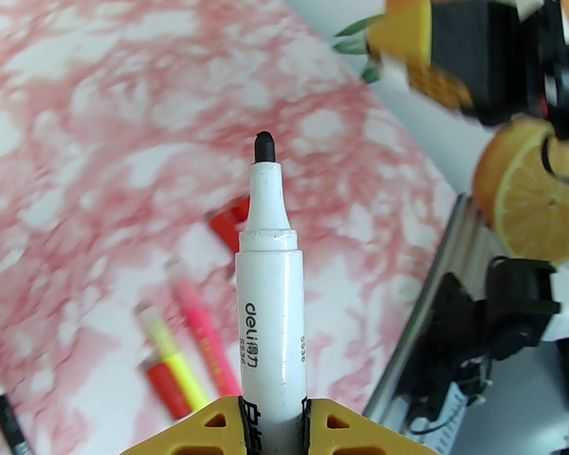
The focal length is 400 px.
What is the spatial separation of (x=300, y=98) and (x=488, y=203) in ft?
1.269

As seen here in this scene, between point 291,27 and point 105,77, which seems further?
point 291,27

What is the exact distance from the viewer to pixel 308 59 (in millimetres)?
528

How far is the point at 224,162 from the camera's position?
14.20 inches

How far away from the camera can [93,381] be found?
21.9 centimetres

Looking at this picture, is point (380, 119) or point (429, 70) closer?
point (429, 70)

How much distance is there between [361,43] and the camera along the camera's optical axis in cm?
59.8

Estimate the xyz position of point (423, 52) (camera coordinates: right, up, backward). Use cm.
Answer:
(6.7, 8.3, -16.8)

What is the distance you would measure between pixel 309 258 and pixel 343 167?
14.2 cm

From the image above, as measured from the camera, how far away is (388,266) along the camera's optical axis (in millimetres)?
430

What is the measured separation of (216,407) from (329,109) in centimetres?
46.2

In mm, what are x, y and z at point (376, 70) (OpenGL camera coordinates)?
(153, 255, -605)

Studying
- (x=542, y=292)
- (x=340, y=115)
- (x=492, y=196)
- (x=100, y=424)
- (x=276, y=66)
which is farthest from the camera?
(x=492, y=196)

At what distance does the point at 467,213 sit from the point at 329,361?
0.406 meters

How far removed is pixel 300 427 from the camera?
80mm

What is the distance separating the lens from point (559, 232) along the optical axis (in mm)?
570

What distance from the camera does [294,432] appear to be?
0.257 ft
